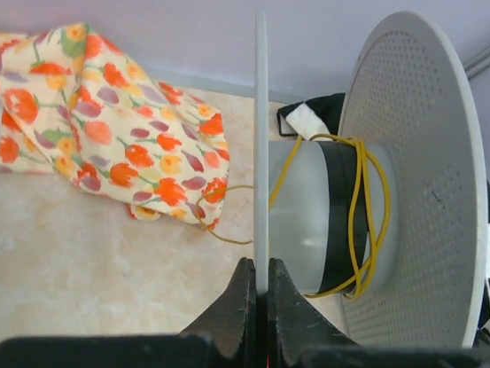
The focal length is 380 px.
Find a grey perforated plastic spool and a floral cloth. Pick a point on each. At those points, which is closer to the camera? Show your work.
Grey perforated plastic spool: pixel (410, 110), depth: about 15.6 cm
Floral cloth: pixel (58, 99), depth: about 48.0 cm
Depths: 15.6 < 48.0
Closer to the camera: grey perforated plastic spool
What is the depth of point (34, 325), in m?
0.418
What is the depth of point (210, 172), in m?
0.536
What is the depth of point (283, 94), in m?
0.763
